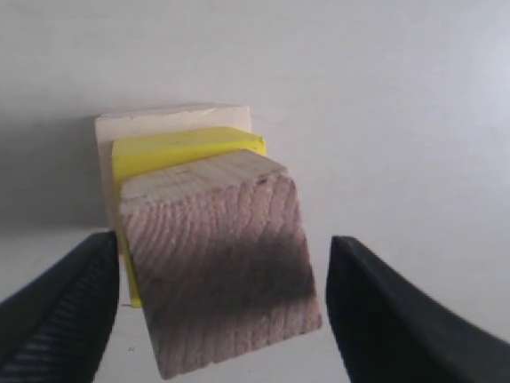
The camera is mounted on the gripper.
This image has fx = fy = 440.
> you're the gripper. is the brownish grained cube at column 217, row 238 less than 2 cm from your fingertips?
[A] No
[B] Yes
B
